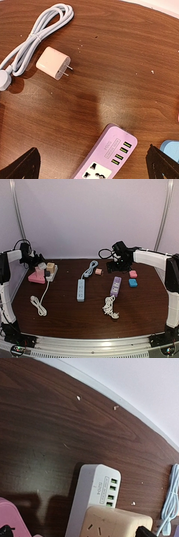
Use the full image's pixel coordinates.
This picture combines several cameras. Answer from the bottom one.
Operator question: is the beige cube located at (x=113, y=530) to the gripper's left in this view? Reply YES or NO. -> NO
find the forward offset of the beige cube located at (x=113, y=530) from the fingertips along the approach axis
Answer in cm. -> ~1.9 cm
